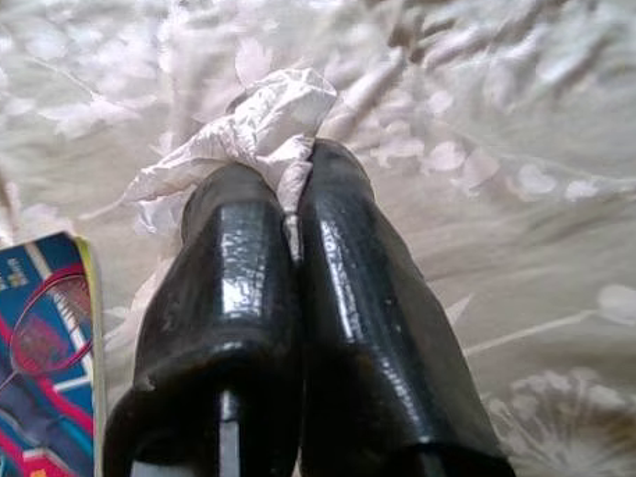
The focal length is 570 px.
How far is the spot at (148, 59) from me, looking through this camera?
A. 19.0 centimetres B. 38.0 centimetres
B.
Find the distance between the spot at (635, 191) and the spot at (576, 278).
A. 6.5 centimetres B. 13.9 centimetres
A.
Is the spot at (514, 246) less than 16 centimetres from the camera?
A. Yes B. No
B.
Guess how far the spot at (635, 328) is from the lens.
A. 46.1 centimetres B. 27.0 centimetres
B.
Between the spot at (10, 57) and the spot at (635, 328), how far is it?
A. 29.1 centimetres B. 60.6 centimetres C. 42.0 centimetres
C.
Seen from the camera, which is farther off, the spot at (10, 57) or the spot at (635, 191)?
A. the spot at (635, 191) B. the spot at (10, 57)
B.
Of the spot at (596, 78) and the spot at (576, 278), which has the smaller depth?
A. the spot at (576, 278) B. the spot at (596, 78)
A.
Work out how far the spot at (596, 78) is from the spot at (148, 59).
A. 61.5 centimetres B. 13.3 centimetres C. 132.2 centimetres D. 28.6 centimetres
D.
